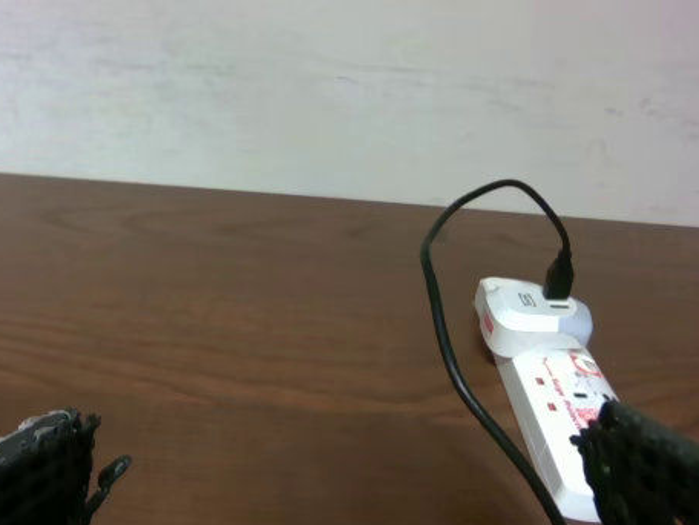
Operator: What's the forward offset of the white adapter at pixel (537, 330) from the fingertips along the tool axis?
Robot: 21 centimeters
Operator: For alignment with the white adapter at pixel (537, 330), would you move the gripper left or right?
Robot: right
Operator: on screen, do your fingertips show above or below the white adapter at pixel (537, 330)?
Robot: below
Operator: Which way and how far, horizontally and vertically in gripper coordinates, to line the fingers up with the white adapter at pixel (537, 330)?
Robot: 14 centimeters to the right; 10 centimeters down
